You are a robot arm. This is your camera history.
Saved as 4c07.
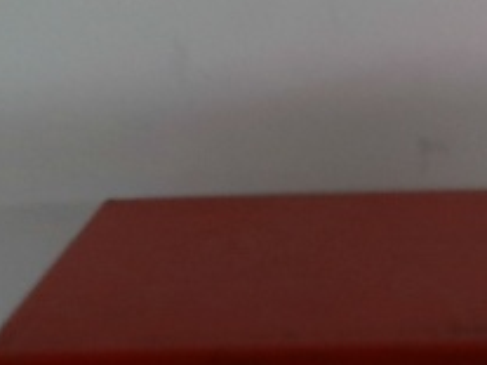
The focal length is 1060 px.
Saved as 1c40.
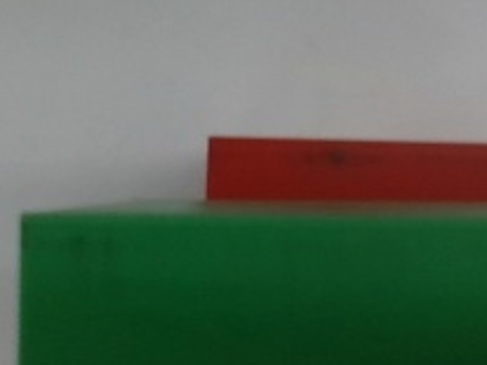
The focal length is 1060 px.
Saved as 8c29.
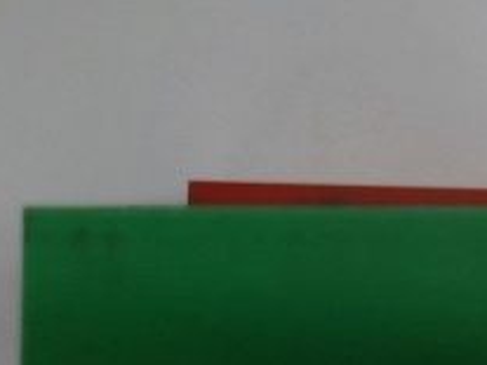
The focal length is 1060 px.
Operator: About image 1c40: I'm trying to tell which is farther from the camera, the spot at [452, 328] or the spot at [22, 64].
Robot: the spot at [22, 64]
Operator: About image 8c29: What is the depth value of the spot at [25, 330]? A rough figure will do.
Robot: approx. 3 inches
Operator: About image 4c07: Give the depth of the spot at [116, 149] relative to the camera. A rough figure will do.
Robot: approx. 5 inches
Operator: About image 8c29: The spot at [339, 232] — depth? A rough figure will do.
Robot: approx. 3 inches
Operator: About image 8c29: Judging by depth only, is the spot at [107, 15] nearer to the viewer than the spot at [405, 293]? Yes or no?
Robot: no
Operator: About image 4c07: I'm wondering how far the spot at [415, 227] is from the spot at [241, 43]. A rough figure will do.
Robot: approx. 1 inch
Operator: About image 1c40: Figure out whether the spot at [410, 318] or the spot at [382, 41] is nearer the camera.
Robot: the spot at [410, 318]
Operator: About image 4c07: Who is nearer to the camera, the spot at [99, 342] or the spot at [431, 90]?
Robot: the spot at [99, 342]
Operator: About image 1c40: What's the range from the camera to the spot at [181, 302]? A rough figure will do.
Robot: approx. 3 inches
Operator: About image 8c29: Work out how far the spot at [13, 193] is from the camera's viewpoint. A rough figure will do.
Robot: approx. 7 inches
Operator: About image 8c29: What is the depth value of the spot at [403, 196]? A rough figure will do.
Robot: approx. 7 inches
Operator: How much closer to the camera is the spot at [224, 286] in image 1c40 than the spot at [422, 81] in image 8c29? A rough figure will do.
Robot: 4 inches
